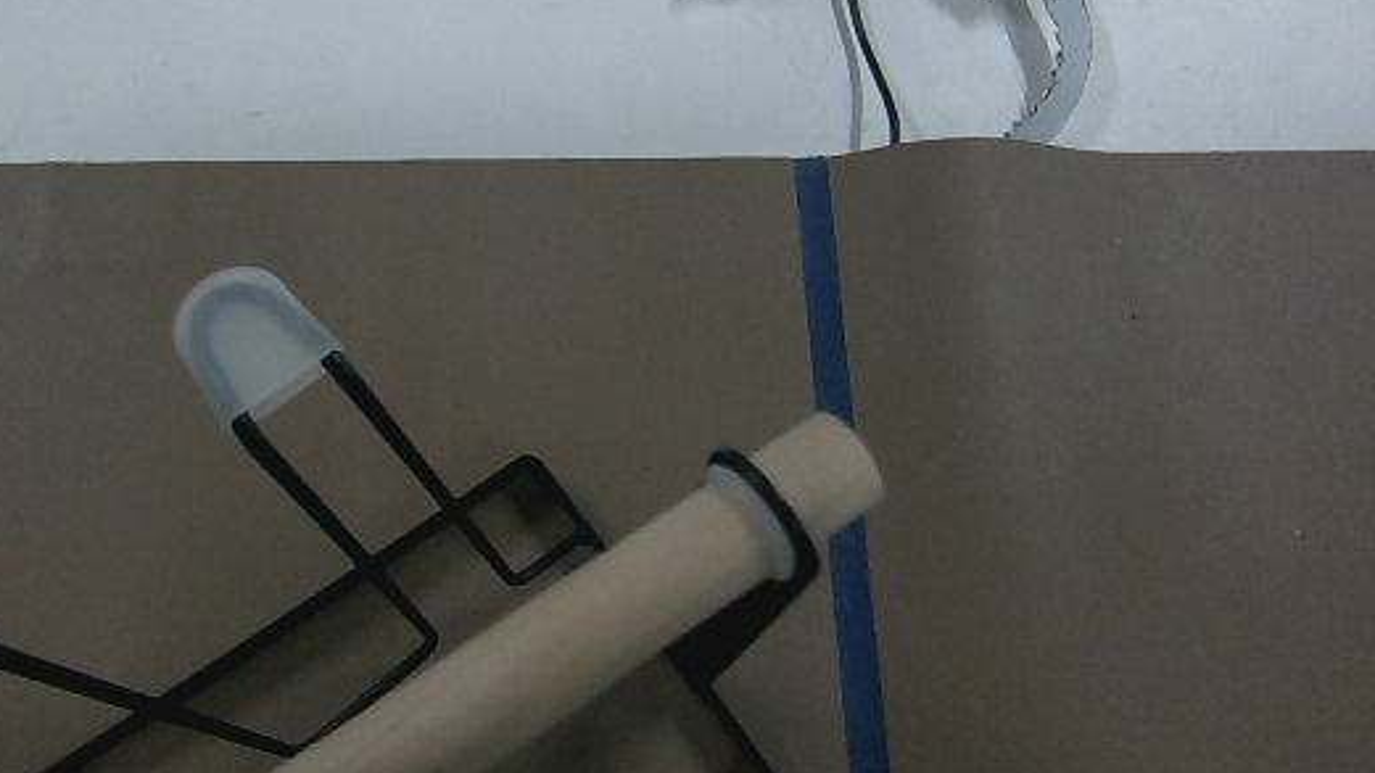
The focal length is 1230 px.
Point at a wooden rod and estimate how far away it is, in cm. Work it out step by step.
Location: (481, 718)
Edge pixels: (418, 674), (481, 771)
Size in pixels = √((481 - 418)² + (771 - 674)²) = 116 px
Physical size ≈ 1.4 cm
Depth = focal length · physical size / size in pixels = 1230 · 1.4 / 116 = 14.8 cm
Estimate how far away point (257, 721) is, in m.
0.31
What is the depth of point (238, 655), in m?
0.32
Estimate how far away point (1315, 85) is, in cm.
49.8
